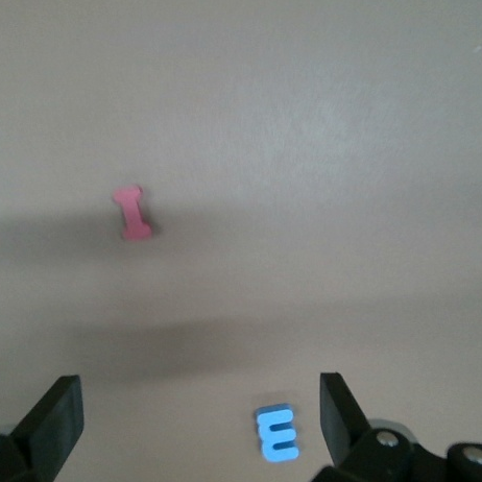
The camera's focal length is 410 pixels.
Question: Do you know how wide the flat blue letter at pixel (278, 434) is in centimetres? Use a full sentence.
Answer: The flat blue letter at pixel (278, 434) measures 2.5 cm across.

